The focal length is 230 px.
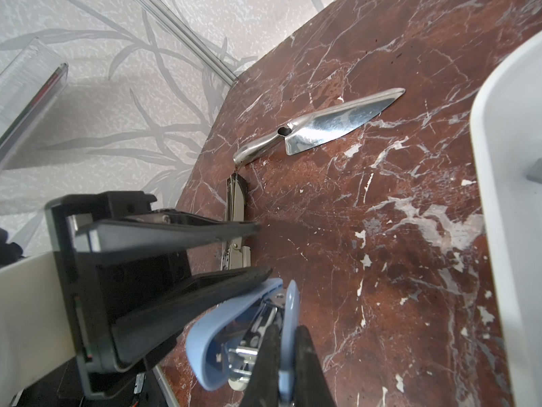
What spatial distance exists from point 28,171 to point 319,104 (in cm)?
64.7

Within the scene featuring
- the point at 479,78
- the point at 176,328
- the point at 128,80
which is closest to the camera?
the point at 176,328

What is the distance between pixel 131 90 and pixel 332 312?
747 mm

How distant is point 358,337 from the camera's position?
0.583ft

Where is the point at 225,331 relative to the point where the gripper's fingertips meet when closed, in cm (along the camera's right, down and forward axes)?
(-2.5, 0.3, 1.0)

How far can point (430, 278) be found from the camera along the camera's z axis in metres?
0.158

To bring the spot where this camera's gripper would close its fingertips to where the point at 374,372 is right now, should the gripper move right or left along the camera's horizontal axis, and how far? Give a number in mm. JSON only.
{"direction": "right", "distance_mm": 71}

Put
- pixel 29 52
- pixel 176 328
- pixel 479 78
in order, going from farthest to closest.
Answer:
1. pixel 29 52
2. pixel 479 78
3. pixel 176 328

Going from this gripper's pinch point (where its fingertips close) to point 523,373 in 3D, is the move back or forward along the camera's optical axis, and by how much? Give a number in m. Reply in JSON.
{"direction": "back", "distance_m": 0.020}

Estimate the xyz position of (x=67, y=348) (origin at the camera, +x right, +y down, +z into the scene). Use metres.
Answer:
(-0.100, 0.068, 0.119)

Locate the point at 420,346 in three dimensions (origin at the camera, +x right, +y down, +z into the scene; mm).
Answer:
(101, 90, 147)

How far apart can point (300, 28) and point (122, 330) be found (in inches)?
24.89

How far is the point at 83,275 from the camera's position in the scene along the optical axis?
118mm

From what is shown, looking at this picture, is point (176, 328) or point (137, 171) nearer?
point (176, 328)

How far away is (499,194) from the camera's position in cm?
9.9

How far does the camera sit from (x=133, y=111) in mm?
666

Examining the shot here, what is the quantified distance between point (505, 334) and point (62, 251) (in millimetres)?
199

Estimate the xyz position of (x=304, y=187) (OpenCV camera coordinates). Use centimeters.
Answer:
(4.4, -1.9, 29.9)

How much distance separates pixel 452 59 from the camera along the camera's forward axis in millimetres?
217

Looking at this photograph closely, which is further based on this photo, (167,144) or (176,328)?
(167,144)

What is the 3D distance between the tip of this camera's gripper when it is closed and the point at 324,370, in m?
0.128

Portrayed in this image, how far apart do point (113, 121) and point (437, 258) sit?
760mm

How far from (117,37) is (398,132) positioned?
769 mm

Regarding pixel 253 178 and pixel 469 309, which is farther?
pixel 253 178

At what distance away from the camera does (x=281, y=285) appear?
0.128 metres

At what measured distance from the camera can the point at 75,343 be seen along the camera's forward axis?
0.121m

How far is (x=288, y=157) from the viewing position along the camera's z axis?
14.01 inches
